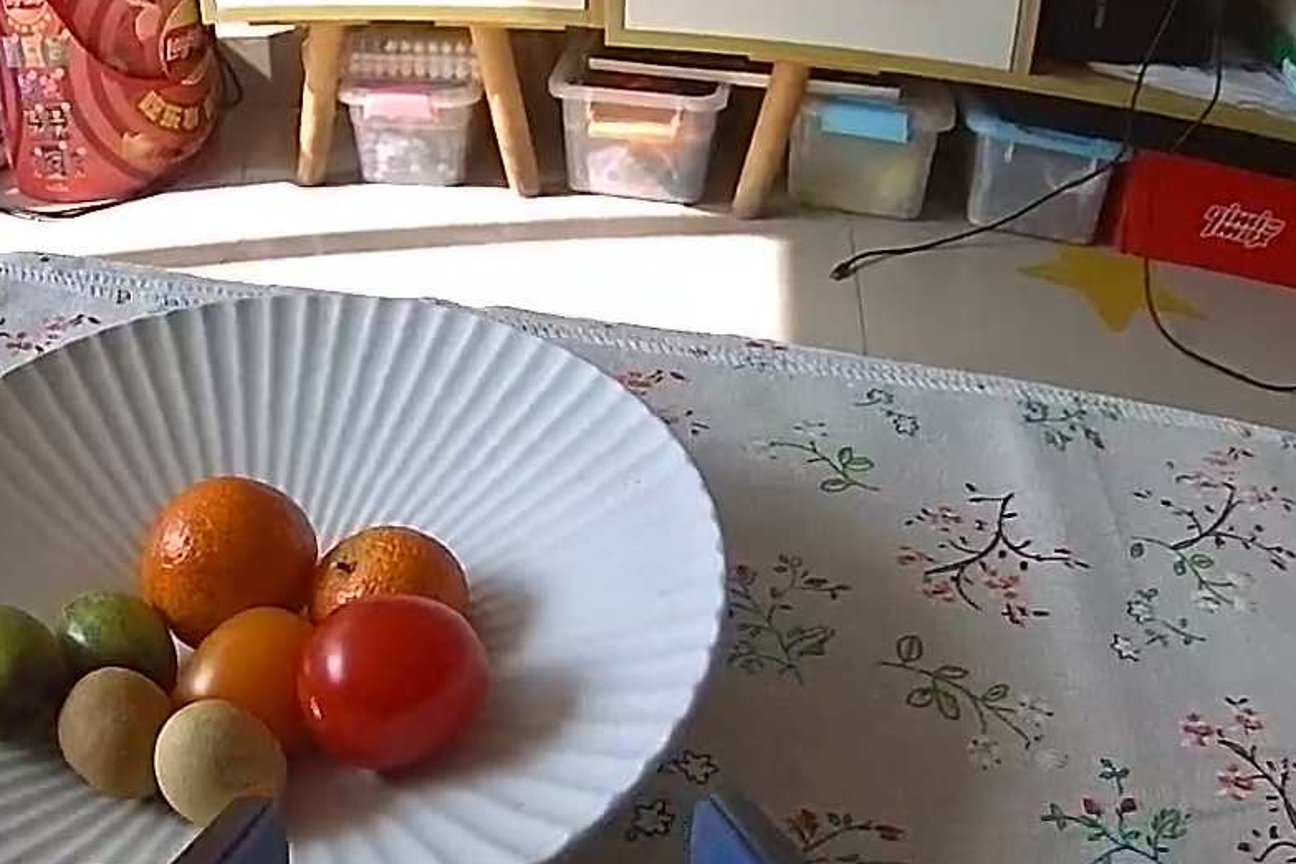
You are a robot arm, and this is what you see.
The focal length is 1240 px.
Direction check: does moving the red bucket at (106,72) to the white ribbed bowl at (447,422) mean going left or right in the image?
right
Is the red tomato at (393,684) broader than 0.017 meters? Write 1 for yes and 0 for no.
1
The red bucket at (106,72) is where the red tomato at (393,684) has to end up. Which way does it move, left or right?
left
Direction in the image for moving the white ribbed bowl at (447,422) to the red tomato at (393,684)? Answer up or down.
down
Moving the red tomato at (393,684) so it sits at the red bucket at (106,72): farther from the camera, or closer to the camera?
farther
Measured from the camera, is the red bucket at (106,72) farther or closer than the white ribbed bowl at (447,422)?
farther
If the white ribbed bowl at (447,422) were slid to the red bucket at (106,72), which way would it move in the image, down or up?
up
